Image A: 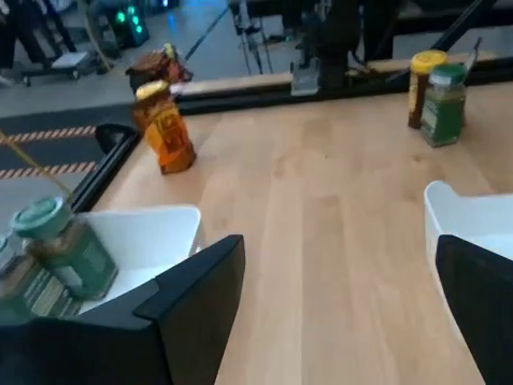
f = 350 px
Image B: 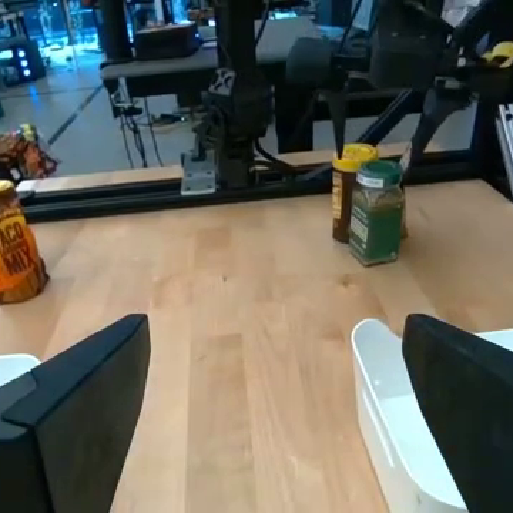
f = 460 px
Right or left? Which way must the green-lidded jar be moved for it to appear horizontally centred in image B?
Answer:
left
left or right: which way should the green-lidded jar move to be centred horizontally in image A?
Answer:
right
